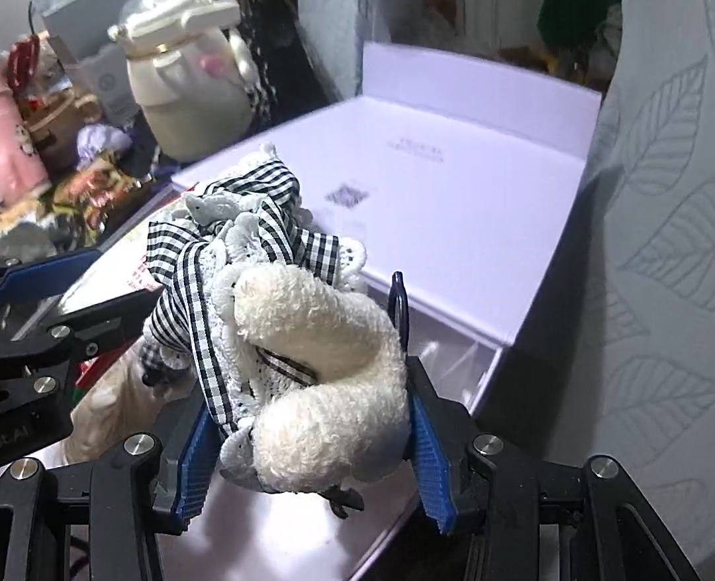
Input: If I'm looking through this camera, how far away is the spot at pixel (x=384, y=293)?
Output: 174 mm
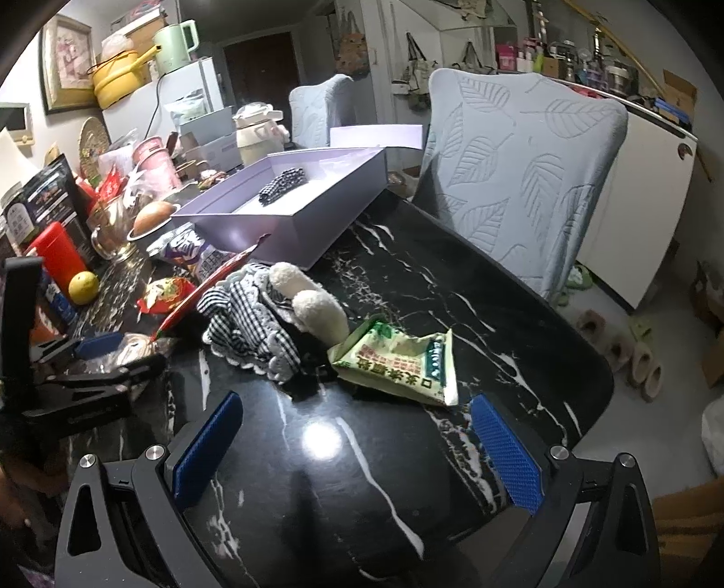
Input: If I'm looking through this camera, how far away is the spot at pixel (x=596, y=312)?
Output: 1023 mm
